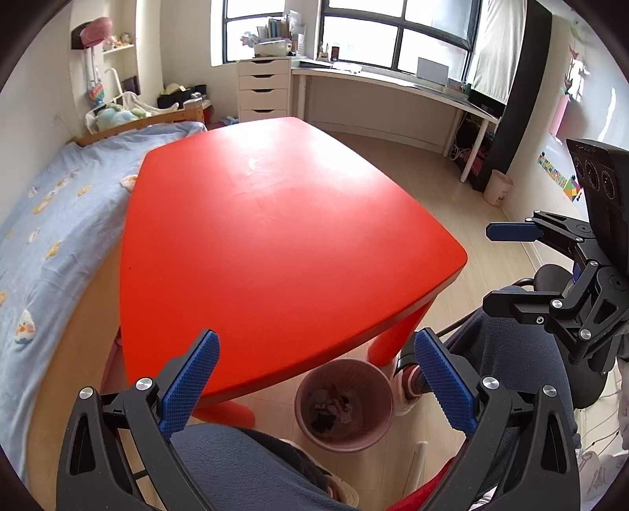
Check whether the distance from the camera to the small pale cup-shaped bin at 497,189 is below 90 centimetres. Return a boolean.

false

Can you tell how far the long white desk at 393,85 is from the camera? Spell it out.

one hundred eight centimetres

Estimate depth: the point at 118,221. Spell it out.

forty-nine centimetres

What's the distance to the pinkish bin at 344,405 from the camera position? Spell it out.

fifty-six centimetres

What distance is the point at 208,267 from the camera at? Spell it out.

twenty-nine centimetres

Looking at this photo, would you say the point at 307,323 is nearer to the camera than the point at 348,193? Return a boolean.

true

How far is the point at 316,381 from me, looking through this camera? Spell it out.

fifty-four centimetres

